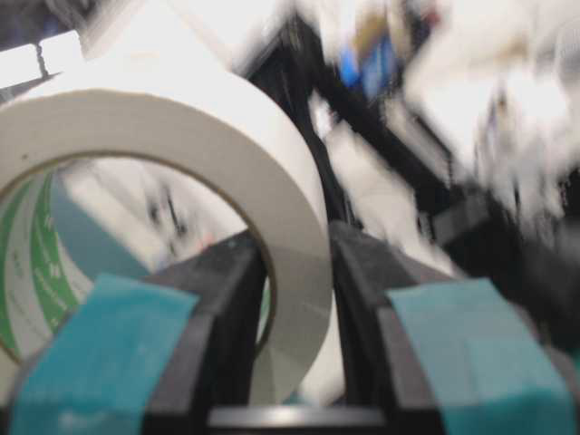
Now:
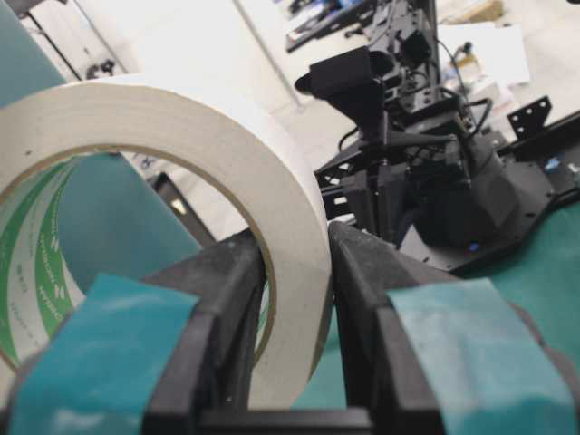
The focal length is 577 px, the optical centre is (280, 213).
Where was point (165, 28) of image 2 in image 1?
hidden
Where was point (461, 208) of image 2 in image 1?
[522, 288]
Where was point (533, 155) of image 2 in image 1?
out of view
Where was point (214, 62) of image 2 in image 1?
hidden
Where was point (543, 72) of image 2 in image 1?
out of view
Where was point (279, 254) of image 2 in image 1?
moved
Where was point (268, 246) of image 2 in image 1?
moved
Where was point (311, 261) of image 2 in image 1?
moved
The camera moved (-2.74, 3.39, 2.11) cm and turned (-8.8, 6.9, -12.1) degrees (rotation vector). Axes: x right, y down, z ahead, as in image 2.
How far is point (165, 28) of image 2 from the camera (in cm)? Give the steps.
Match in image 1: hidden, so can't triangulate
Estimated depth ≈ 516.6 cm
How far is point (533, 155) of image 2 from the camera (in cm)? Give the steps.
Match in image 1: out of view, so can't triangulate
Estimated depth ≈ 77.8 cm
